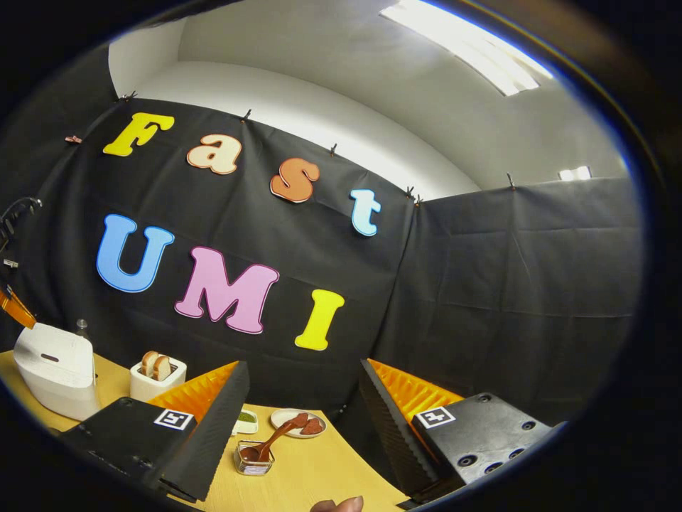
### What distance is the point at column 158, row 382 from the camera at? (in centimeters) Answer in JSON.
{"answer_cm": 36.1}

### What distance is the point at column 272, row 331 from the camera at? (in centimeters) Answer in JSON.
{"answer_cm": 86.1}

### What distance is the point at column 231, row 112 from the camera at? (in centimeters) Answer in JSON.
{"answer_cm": 96.7}

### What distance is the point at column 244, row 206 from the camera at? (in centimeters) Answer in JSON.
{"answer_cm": 88.0}

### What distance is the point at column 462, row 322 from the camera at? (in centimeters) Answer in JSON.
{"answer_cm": 85.3}

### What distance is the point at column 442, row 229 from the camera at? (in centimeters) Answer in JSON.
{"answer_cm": 118.2}

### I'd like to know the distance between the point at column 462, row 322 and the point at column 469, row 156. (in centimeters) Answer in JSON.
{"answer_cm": 219.2}

